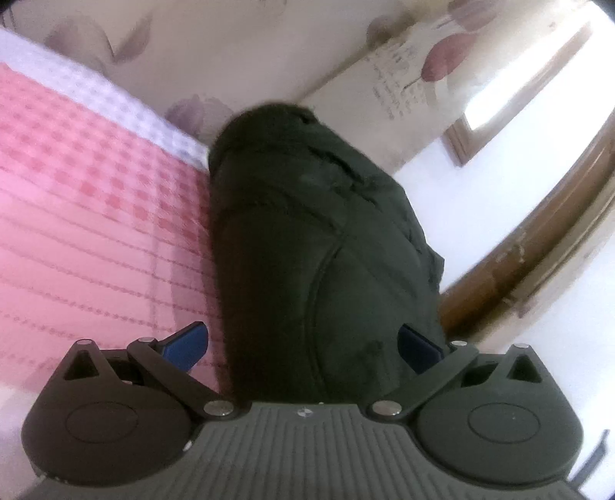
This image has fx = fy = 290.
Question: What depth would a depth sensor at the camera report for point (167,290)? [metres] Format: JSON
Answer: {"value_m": 0.185}

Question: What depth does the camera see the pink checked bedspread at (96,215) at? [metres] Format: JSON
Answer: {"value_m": 0.164}

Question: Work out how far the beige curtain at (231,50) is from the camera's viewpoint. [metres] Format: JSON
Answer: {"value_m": 0.292}

